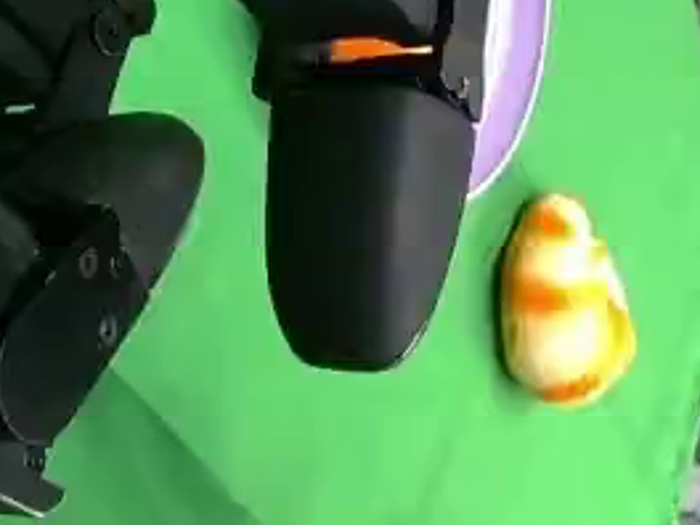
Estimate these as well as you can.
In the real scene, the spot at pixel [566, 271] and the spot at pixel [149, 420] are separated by 23 centimetres, point to point.
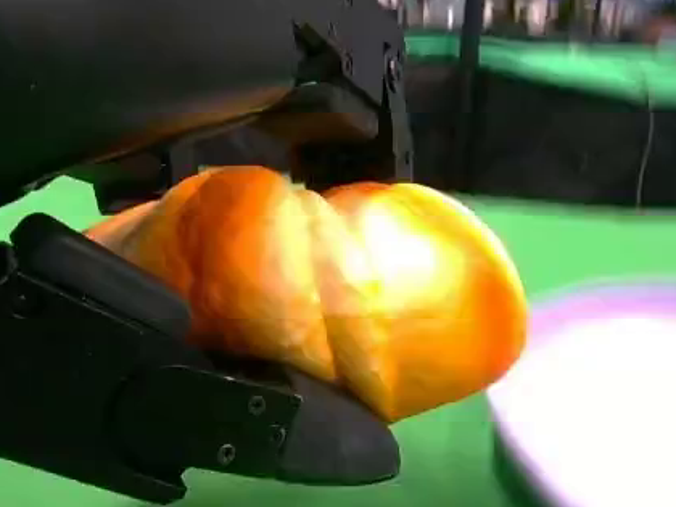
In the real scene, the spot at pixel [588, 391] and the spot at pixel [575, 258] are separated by 16 centimetres, point to point.
